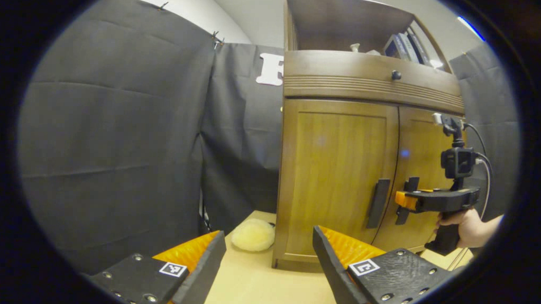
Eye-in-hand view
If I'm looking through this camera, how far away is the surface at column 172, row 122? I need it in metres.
0.731

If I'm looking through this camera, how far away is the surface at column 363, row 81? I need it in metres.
0.337

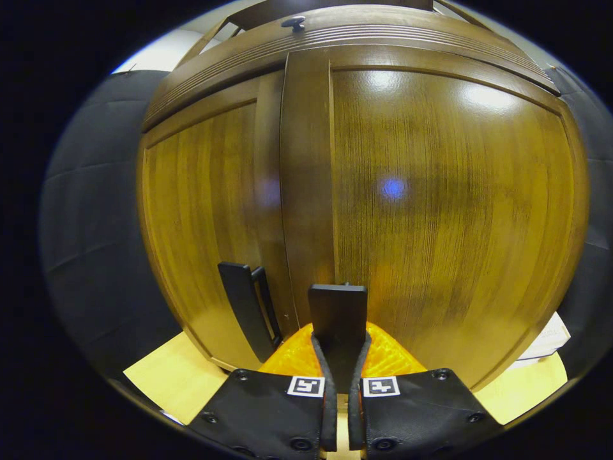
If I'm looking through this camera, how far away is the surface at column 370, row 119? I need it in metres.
0.111

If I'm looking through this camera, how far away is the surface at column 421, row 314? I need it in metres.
0.133

